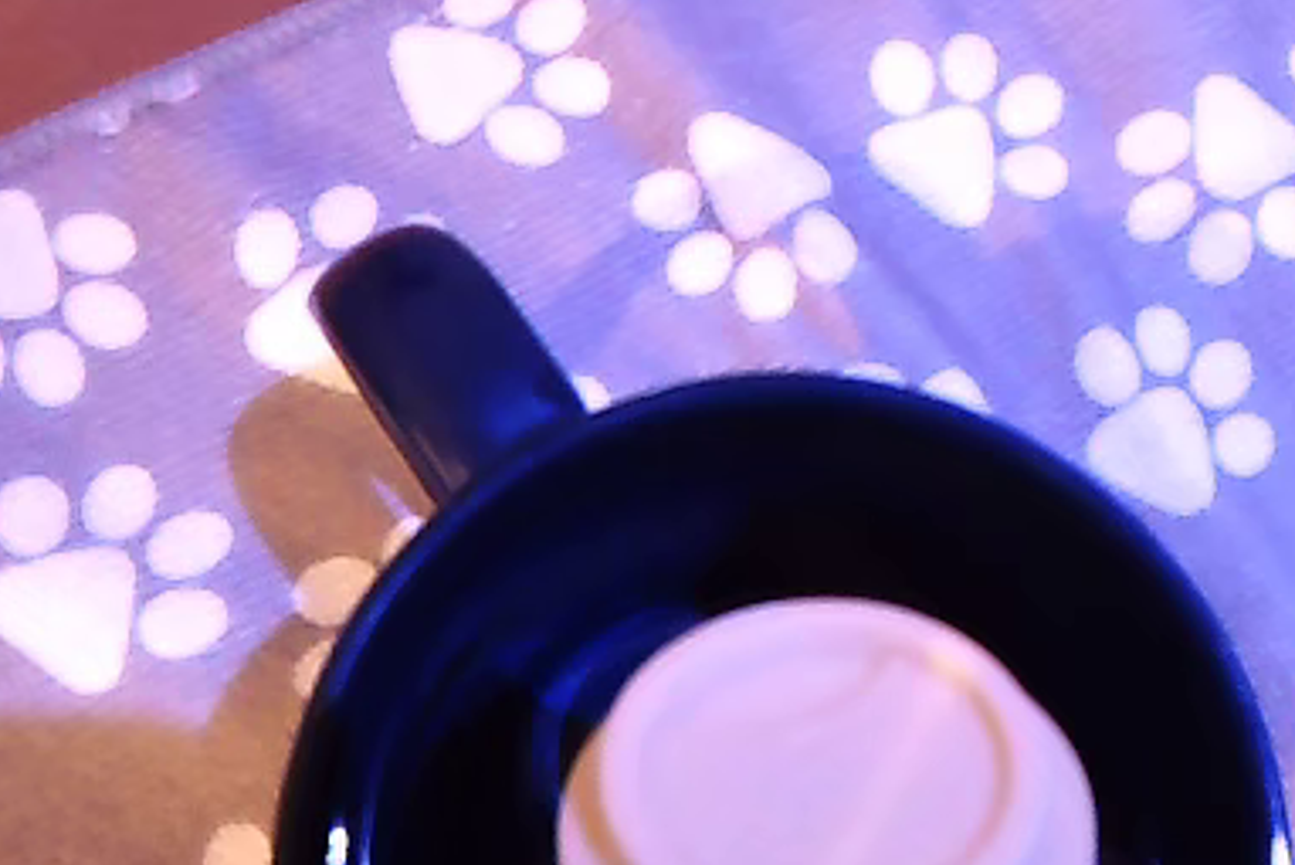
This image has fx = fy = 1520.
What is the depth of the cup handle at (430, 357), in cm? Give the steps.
Physical size ≈ 1.6 cm
Opposite edges: (368, 399), (512, 303)
Size in pixels = √((512 − 368)² + (399 − 303)²) = 173 px
Depth = focal length × physical size ÷ size in pixels = 1520 × 1.6 ÷ 173 = 14.1 cm
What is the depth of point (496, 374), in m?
0.141
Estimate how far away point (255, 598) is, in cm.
21.6
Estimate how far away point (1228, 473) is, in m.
0.233
